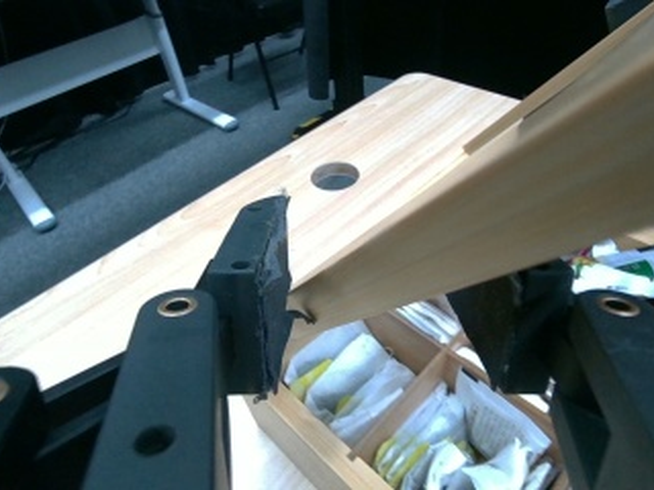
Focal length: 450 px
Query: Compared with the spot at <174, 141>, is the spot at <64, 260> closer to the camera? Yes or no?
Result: yes
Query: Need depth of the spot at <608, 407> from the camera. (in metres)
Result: 0.06
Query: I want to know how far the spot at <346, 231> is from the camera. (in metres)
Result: 0.40
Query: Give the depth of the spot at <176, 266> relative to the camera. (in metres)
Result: 0.39
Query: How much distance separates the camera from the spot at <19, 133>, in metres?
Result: 1.84
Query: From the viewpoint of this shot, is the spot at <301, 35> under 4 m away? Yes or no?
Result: yes
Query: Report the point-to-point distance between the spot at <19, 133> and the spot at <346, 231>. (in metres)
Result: 1.97
